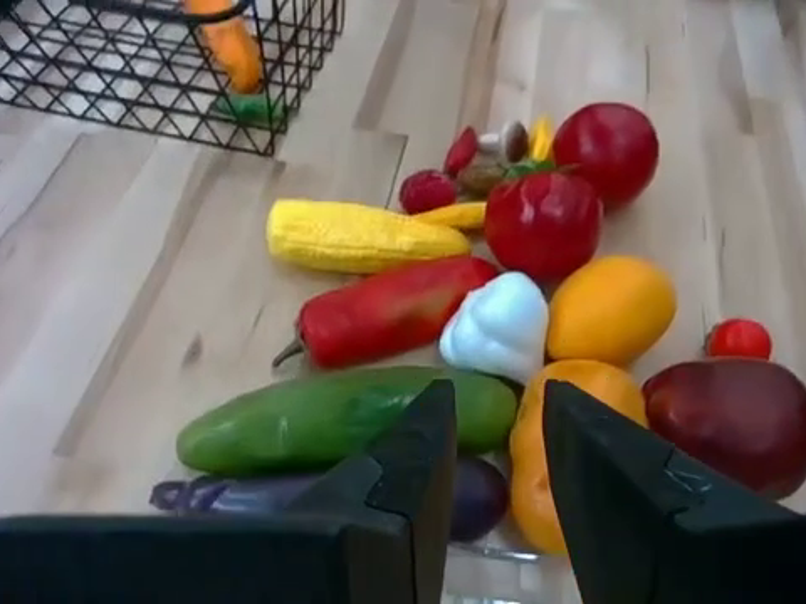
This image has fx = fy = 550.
1. To spot the carrot @ (235, 49) near the beginning of an edge-to-edge sweep of the photo, should the sweep begin at the right or left edge?
A. right
B. left
B
2. If a ripple spread out evenly in all directions from the camera, which object would it pass first, the green cucumber @ (303, 421) or the carrot @ (235, 49)?
A. the carrot
B. the green cucumber
B
3. Hit the carrot @ (235, 49) from its left side, as seen in the image: would it move toward the picture's middle?
A. yes
B. no
A
4. Suppose a laser rangefinder on the camera measures both. Which reflection returns later, the green cucumber @ (303, 421) or the carrot @ (235, 49)?
A. the carrot
B. the green cucumber
A
